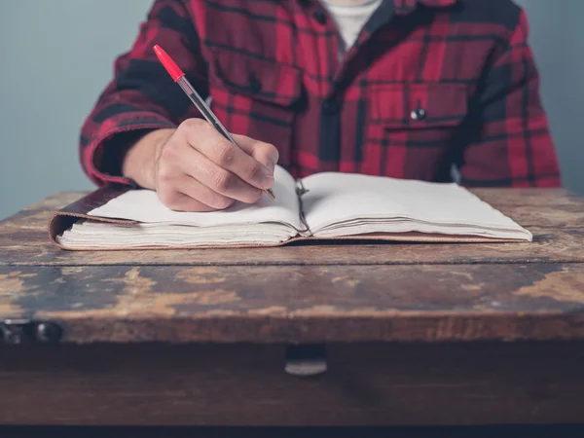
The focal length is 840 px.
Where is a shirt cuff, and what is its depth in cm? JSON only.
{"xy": [117, 149], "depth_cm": 70.4}
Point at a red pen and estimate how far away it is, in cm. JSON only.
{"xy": [195, 96], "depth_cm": 56.5}
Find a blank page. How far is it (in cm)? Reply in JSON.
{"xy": [394, 201], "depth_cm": 56.8}
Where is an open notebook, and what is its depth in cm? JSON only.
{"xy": [288, 217], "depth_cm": 54.1}
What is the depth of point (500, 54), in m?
0.882
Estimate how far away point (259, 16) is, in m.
0.881
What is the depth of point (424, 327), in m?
0.433
